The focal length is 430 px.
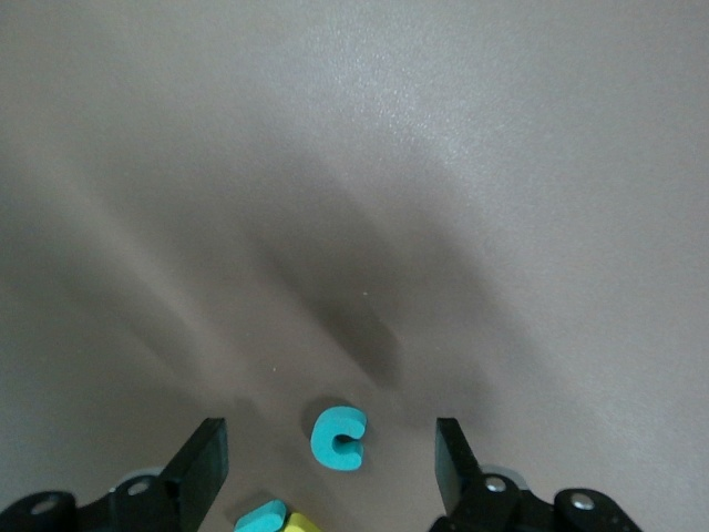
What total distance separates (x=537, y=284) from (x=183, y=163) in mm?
140

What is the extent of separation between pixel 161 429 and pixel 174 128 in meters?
0.125

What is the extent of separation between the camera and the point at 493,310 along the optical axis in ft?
0.542

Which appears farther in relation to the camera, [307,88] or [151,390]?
[151,390]

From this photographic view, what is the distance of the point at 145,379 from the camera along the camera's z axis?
7.04 inches

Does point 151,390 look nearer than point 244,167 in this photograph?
No

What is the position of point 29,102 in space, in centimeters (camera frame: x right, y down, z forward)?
(-12.1, -6.2, 15.7)

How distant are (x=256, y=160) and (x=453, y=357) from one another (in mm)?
107

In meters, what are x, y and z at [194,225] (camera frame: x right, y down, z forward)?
(-0.062, -0.017, 0.164)

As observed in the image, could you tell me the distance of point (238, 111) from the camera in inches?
6.06

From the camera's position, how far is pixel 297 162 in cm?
15.7

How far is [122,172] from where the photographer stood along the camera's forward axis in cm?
16.0

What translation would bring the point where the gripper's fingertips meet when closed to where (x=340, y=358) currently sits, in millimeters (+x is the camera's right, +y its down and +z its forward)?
(3, -27, 8)

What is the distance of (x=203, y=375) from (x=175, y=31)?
0.130 meters

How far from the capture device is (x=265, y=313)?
0.170 metres

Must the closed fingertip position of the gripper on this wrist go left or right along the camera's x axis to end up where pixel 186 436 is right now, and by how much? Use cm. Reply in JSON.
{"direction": "left", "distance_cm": 6.3}

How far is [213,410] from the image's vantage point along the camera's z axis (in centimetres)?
18.0

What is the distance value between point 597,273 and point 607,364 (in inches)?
1.48

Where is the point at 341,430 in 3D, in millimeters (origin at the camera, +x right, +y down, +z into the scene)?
(-7, 65, 174)

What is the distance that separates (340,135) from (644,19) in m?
0.108

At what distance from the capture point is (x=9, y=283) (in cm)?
17.2

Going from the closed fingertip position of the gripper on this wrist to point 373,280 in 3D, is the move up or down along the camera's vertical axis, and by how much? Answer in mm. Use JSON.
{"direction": "up", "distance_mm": 58}

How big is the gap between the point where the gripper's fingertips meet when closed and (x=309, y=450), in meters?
0.025

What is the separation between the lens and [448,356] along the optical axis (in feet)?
0.558
